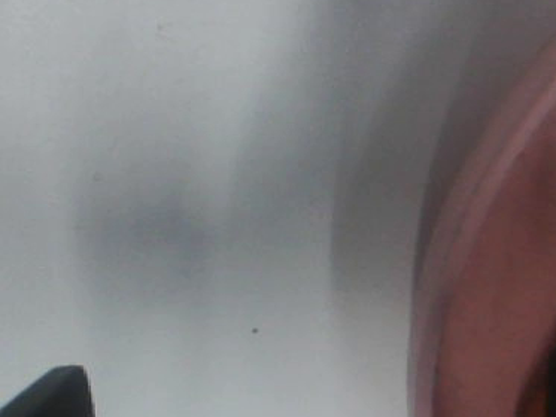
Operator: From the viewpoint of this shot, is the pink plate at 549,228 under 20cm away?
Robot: yes
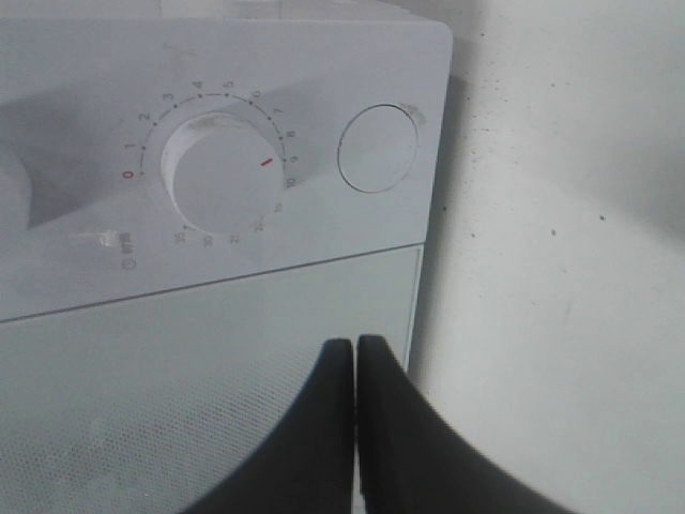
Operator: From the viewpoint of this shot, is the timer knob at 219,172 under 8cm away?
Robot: no
